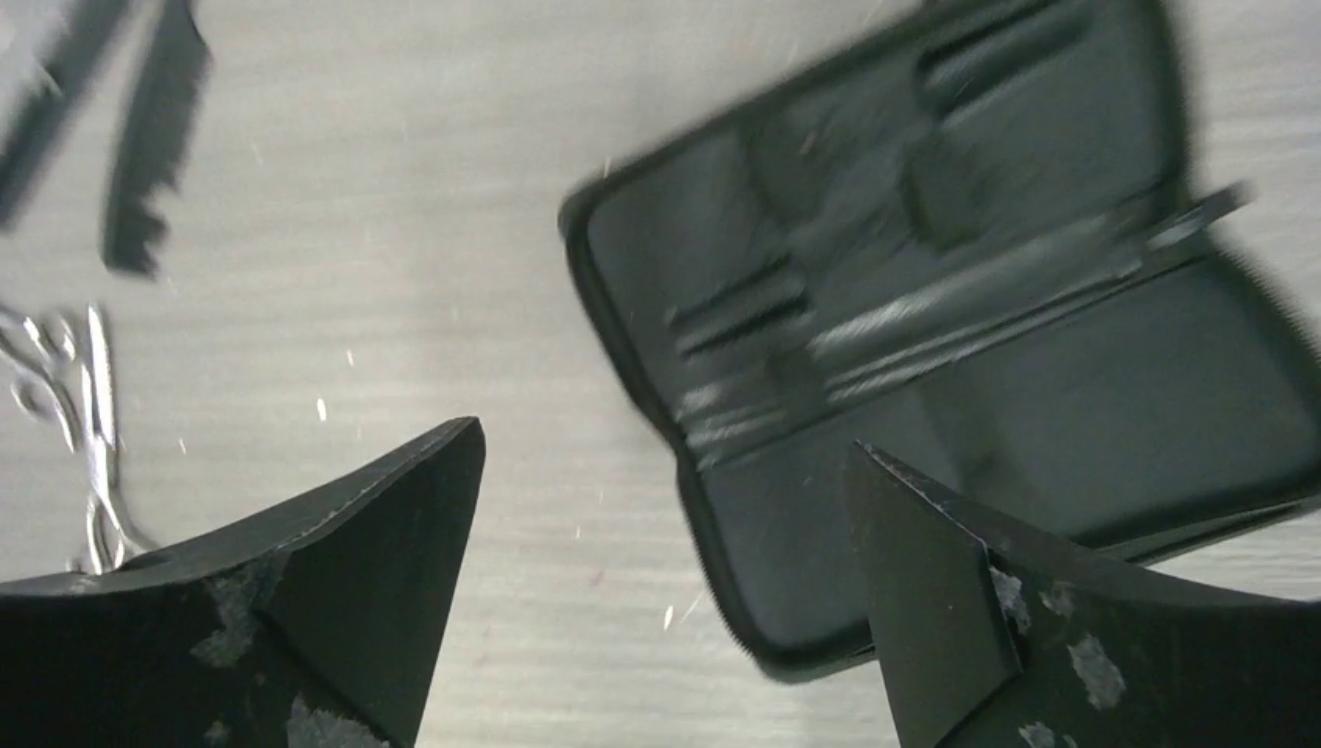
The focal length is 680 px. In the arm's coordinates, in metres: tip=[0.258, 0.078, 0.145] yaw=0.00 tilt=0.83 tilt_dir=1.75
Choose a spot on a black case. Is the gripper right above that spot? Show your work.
Black case: at (905, 265)
Going straight down, the gripper lands at: (711, 399)
Offset right in the image ~ 0.072 m
Offset up in the image ~ 0.052 m
Image right, in the arm's axes = (cos(yaw), sin(yaw)) = (cos(0.00), sin(0.00)) = (1.000, 0.000)
Image up, in the arm's axes = (-sin(yaw), cos(yaw)) = (0.000, 1.000)
Move = offset right * image right + offset up * image up = 0.072 * (1.000, 0.000) + 0.052 * (0.000, 1.000) = (0.072, 0.052) m
Target = tip + move = (0.258, 0.078) + (0.072, 0.052) = (0.330, 0.130) m
Distance to move = sqrt(0.072**2 + 0.052**2) = 0.089 m
Lined up (within 0.02 m)? 0.089 >= 0.02, so no
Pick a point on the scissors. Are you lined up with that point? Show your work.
Scissors: at (66, 346)
Going straight down, the gripper lands at: (711, 399)
Offset right in the image ~ -0.322 m
Offset up in the image ~ 0.016 m
Image right, in the arm's axes = (cos(yaw), sin(yaw)) = (cos(0.00), sin(0.00)) = (1.000, 0.000)
Image up, in the arm's axes = (-sin(yaw), cos(yaw)) = (0.000, 1.000)
Move = offset right * image right + offset up * image up = -0.322 * (1.000, 0.000) + 0.016 * (0.000, 1.000) = (-0.322, 0.016) m
Target = tip + move = (0.258, 0.078) + (-0.322, 0.016) = (-0.064, 0.094) m
Distance to move = sqrt((-0.322)**2 + 0.016**2) = 0.322 m
Lined up (within 0.02 m)? 0.322 >= 0.02, so no
